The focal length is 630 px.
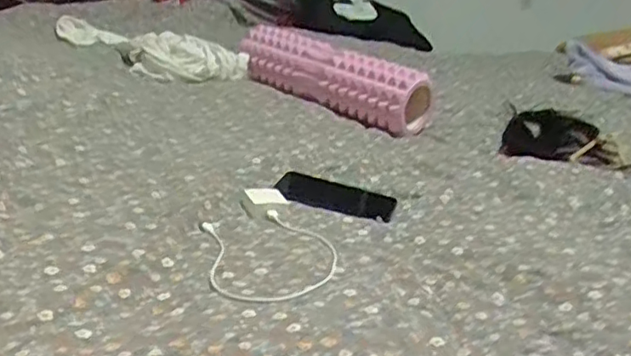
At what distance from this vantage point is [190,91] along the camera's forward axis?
127.8cm

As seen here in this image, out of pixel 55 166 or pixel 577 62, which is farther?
pixel 577 62

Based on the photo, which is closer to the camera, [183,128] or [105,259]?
[105,259]

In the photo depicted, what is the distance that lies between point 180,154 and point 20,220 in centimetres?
28.4

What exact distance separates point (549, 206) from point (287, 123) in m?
0.48

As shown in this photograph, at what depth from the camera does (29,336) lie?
54.8 centimetres

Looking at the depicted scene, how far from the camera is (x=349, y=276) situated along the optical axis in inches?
26.21

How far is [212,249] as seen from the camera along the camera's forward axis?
69.9cm

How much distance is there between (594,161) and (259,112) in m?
0.60

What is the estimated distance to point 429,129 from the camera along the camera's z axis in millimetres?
1251

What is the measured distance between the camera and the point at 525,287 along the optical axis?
702mm

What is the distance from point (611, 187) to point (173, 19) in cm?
134.7

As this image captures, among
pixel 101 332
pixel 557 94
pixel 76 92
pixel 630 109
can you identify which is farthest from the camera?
pixel 557 94

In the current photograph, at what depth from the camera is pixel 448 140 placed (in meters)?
1.17

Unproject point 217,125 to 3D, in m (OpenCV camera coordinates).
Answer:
(-0.171, -0.091, 1.106)

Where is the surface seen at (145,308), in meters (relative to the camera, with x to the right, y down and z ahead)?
(-0.163, 0.125, 0.608)

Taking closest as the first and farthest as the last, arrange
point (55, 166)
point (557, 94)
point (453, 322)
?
point (453, 322) → point (55, 166) → point (557, 94)

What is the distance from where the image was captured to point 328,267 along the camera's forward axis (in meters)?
0.68

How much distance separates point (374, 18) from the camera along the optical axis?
2.37 meters

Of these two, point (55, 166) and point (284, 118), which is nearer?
point (55, 166)

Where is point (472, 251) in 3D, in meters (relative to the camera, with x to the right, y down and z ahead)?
(0.187, 0.088, 0.757)

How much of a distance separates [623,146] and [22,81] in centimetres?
100.9

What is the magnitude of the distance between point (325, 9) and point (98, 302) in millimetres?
2011
